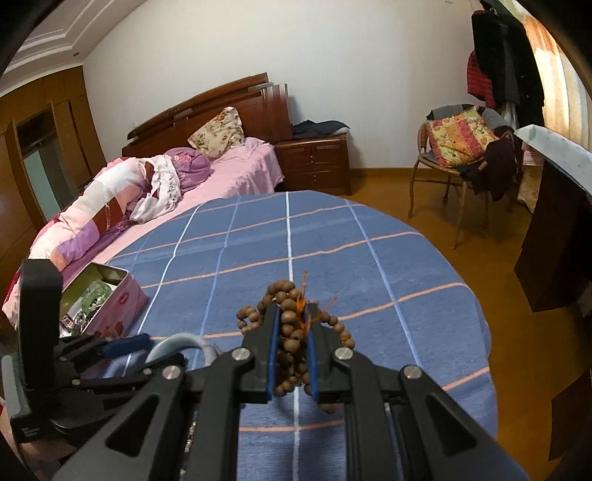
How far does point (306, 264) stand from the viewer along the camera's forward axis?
250mm

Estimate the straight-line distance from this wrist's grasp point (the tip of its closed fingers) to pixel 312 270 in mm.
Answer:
116

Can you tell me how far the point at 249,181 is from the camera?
1.218 metres

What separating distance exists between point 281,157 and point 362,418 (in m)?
1.746

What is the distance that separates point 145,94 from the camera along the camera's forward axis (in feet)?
5.516

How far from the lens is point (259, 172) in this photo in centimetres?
133.4

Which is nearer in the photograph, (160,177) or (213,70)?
(160,177)

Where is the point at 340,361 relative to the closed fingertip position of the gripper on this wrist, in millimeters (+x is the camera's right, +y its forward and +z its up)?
(17, -57, -1)

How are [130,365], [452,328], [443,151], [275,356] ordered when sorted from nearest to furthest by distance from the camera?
[275,356] < [452,328] < [130,365] < [443,151]

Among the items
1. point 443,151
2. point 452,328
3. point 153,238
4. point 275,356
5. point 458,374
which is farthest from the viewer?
point 443,151

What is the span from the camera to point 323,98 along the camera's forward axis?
1.578 metres

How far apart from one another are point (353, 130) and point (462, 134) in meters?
1.034

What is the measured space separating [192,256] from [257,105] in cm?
169.7

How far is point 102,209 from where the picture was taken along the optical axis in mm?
759

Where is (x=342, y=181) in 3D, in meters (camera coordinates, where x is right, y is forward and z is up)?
(0.407, 1.616, 0.540)

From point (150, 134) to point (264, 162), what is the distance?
1551 mm

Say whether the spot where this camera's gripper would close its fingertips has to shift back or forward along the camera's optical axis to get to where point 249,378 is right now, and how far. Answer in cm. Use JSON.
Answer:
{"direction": "back", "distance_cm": 6.1}

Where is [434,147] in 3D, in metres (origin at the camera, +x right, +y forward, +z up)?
(0.835, 0.999, 0.602)

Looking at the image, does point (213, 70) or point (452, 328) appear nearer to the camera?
point (452, 328)

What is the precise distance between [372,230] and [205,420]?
0.265m

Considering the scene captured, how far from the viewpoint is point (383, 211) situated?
1.425 meters

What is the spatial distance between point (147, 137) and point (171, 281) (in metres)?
2.463

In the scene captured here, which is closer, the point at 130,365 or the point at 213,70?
the point at 130,365

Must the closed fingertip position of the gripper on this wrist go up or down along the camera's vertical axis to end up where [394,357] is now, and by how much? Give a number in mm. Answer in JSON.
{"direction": "down", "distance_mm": 42}

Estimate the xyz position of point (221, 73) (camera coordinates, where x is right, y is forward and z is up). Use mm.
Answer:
(-617, 1525, 1646)

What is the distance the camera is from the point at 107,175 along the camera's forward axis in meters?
0.785

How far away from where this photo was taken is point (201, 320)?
220 mm
